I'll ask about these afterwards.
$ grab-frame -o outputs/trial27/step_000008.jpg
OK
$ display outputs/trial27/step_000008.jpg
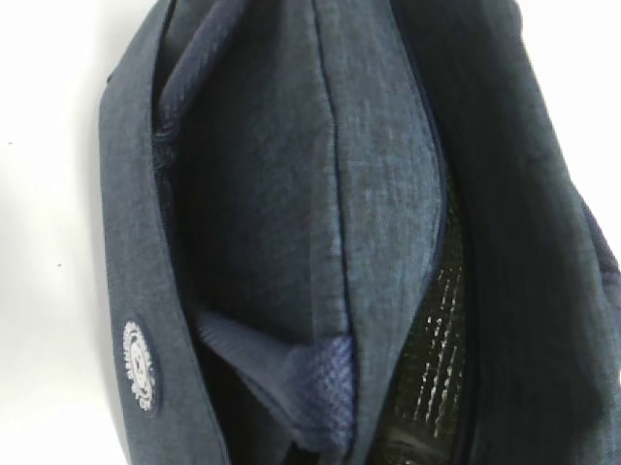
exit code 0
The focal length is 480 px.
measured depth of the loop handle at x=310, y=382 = 8.3 cm.
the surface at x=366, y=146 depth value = 9.3 cm.
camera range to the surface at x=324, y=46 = 9.4 cm.
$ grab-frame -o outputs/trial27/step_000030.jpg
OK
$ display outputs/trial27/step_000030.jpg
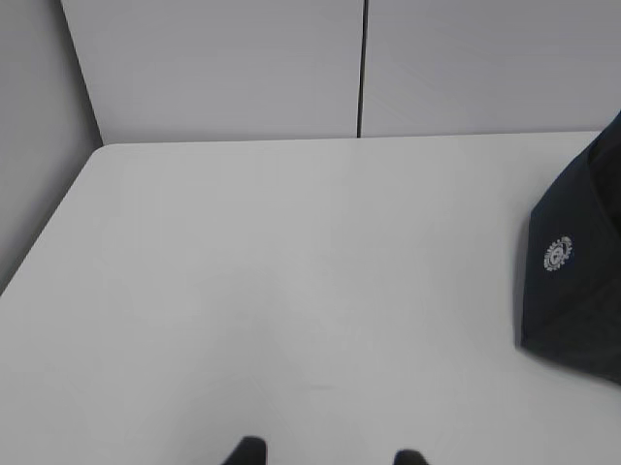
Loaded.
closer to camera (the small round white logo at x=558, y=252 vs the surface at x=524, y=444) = The surface at x=524, y=444.
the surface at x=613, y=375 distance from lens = 35.5 cm.
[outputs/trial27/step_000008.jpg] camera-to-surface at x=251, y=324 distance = 11.9 cm.
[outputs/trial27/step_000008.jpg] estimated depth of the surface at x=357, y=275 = 8.6 cm.
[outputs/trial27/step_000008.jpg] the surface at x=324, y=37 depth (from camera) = 9.5 cm.
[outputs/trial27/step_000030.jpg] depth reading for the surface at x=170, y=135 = 66.2 cm.
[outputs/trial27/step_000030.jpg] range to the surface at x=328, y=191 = 55.2 cm.
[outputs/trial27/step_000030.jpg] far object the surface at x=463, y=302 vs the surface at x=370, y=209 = The surface at x=370, y=209.
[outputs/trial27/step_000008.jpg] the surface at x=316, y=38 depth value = 9.4 cm.
